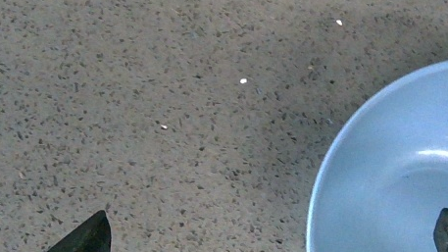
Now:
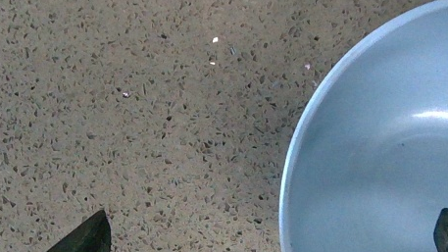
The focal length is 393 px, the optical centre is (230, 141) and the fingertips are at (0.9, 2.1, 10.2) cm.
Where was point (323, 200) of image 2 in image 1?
[339, 223]
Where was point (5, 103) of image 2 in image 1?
[56, 131]
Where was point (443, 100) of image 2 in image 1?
[442, 140]
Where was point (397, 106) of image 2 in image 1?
[403, 144]
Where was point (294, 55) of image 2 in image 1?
[312, 96]
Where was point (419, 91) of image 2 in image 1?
[421, 132]
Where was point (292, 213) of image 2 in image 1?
[318, 230]
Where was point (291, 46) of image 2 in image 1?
[310, 88]
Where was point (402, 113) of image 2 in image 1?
[407, 150]
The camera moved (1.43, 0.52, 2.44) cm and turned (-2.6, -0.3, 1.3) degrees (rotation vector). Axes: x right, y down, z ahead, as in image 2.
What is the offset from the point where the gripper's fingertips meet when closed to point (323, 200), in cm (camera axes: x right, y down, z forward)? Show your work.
In image 1: (339, 223)
Lens distortion: small
Without the rotation = (339, 223) rotated by (2.6, 0.3, -1.3) degrees = (342, 202)
Shift in x = 342 - 323 = 19 px
Pixels from centre = 342 - 230 = 112 px
Depth = (focal length * move right - pixels from centre * move ahead) / shift = (393 * 1.43 - 112 * 2.44) / 19 = (561.99 - 273.28) / 19 = 288.71 / 19 = 15.2 cm
Right of the camera = (x - centre x) * depth / focal length = (323 - 230) * 15.2 / 393 = 3.6 cm
Down from the camera = (y - centre y) * depth / focal length = (200 - 141) * 15.2 / 393 = 2.3 cm
Offset = (right, down, depth) - fingertips = (3.6, 2.3, 15.2) - (0.9, 2.1, 10.2) = (2.7, 0.2, 5.0) cm
Between the fingers? no
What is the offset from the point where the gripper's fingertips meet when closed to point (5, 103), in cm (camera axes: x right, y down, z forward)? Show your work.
In image 1: (56, 131)
Lens distortion: small
Without the rotation = (56, 131) rotated by (2.6, 0.3, -1.3) degrees = (58, 117)
Shift in x = 58 - 5 = 53 px
Pixels from centre = 58 - 230 = -172 px
Depth = (focal length * move right - pixels from centre * move ahead) / shift = (393 * 1.43 - (-172) * 2.44) / 53 = (561.99 - (-419.68)) / 53 = 981.67 / 53 = 18.5 cm
Right of the camera = (x - centre x) * depth / focal length = (5 - 230) * 18.5 / 393 = -10.6 cm
Down from the camera = (y - centre y) * depth / focal length = (103 - 141) * 18.5 / 393 = -1.8 cm
Offset = (right, down, depth) - fingertips = (-10.6, -1.8, 18.5) - (0.9, 2.1, 10.2) = (-11.5, -3.9, 8.3) cm
Between the fingers? no
